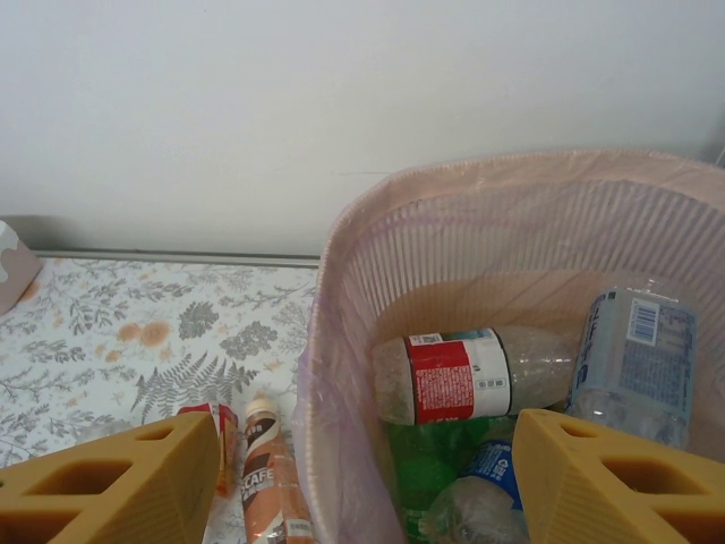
By my estimate, point (632, 217) is 11.4in from the camera.
The camera is separated from point (203, 387) by 21.4in.
In terms of distance to the camera, between point (555, 433) and point (566, 156) the larger belongs to point (566, 156).
Point (58, 315) and point (632, 217) sit about 28.8in from each other.
Point (58, 315) appears at a camera distance of 25.7in.
From point (203, 387) to point (555, 433) it is 20.9in.
The distance of point (566, 156) from point (469, 145) is about 10.3in.
